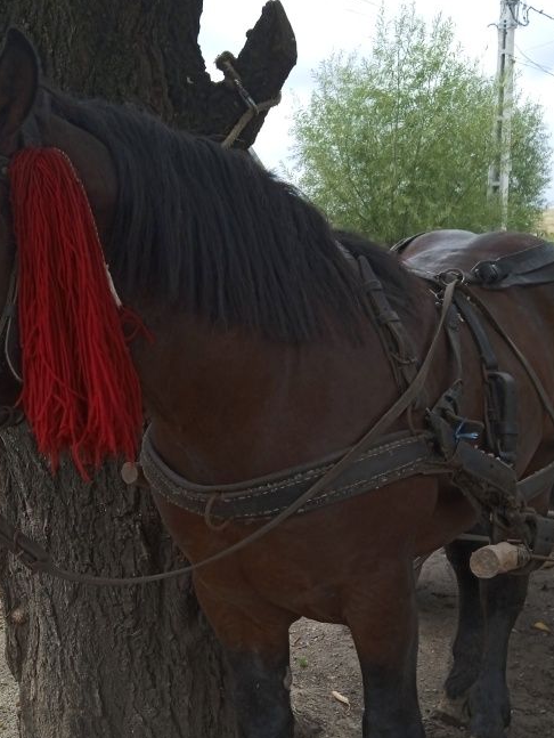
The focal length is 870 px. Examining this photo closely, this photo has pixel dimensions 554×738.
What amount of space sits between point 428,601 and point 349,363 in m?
3.07

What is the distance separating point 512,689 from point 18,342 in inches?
117

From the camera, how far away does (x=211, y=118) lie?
2723mm

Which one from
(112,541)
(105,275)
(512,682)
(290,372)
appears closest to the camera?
(105,275)

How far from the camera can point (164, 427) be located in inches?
77.9

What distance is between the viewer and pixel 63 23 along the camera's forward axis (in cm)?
252

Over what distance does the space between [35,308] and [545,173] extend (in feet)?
80.3

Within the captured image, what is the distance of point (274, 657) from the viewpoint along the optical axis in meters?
2.32

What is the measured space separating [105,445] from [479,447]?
1.21 m

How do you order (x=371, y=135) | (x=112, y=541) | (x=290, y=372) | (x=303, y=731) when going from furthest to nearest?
(x=371, y=135)
(x=303, y=731)
(x=112, y=541)
(x=290, y=372)

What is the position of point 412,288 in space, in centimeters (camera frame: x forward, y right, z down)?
(246, 37, -22)

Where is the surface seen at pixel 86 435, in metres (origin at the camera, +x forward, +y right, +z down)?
(1.69, -0.38, 0.13)

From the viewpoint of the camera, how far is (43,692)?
2.77 metres

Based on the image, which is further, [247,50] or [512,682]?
[512,682]

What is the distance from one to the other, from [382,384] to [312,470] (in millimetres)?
294

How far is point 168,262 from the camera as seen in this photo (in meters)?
1.77

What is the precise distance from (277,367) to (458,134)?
17372mm

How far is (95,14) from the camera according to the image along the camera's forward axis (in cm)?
254

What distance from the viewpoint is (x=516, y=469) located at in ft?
9.24

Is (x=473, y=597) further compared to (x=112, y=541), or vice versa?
(x=473, y=597)

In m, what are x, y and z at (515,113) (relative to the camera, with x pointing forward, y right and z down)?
(19.86, 5.17, -5.52)

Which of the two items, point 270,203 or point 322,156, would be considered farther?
point 322,156

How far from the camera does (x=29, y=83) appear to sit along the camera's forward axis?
5.09 feet
